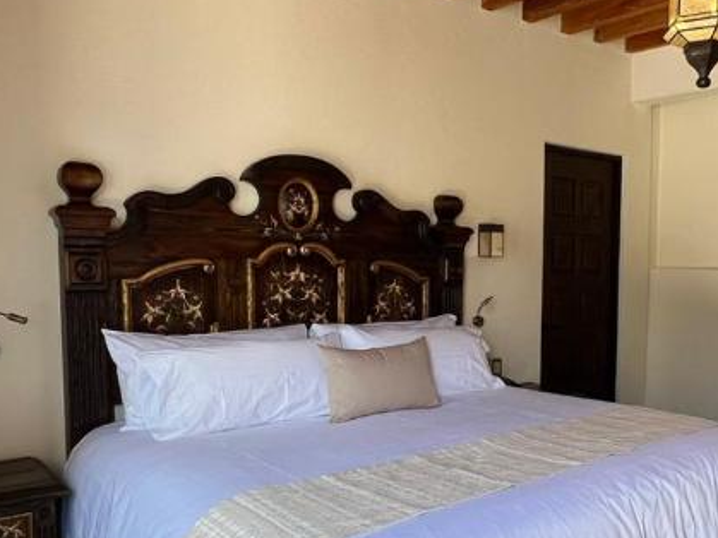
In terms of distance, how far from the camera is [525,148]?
14.5 feet

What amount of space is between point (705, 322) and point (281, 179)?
10.4ft

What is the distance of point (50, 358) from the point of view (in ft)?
10.1

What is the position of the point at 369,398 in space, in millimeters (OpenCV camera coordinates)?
(66, 528, 2870)

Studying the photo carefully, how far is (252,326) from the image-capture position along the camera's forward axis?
3.41m

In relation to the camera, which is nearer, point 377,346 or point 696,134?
point 377,346

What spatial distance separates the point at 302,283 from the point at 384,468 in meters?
1.54

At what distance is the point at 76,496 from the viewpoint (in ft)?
8.50

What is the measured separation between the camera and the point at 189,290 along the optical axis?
10.8ft

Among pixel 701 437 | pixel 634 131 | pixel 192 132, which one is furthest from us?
pixel 634 131

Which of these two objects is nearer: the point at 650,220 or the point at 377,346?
the point at 377,346

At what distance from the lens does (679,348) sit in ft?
16.0

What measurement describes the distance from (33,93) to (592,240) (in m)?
3.44

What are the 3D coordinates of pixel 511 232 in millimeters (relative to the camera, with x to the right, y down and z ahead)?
(988, -221, 4381)

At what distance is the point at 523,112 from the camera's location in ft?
14.4

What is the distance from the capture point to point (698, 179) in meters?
4.77

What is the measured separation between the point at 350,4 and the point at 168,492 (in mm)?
2630

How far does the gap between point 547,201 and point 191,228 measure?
7.79ft

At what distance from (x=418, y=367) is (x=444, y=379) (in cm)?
28

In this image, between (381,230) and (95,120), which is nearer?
(95,120)

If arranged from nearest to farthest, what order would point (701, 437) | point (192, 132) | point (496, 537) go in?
point (496, 537), point (701, 437), point (192, 132)

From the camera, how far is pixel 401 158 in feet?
13.0

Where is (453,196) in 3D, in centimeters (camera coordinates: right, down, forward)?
(57, -40, 404)
